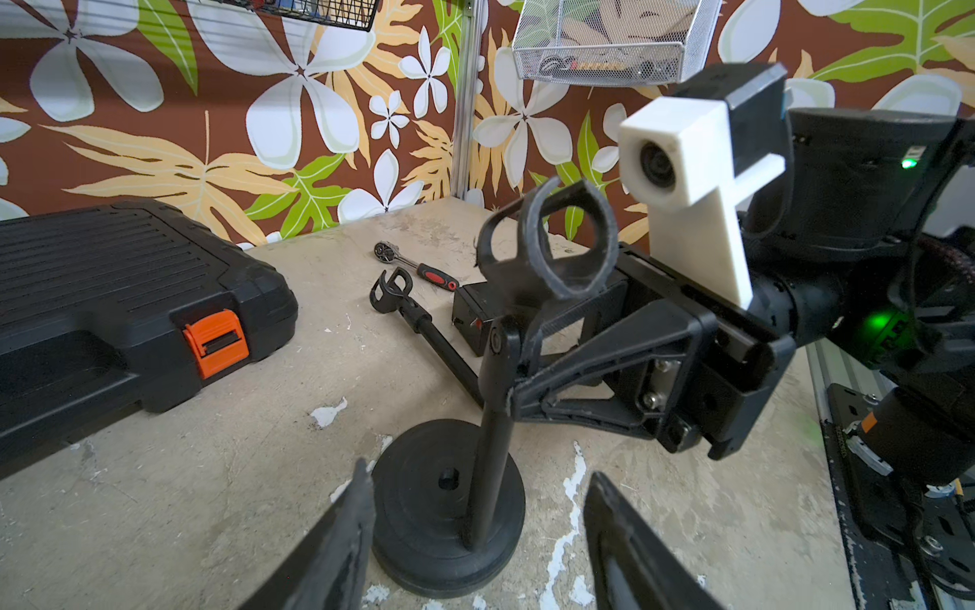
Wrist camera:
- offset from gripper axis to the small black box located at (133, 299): left: 26.9 centimeters, then down: 3.0 centimeters
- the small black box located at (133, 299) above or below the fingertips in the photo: above
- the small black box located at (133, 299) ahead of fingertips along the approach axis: 17.1 centimeters
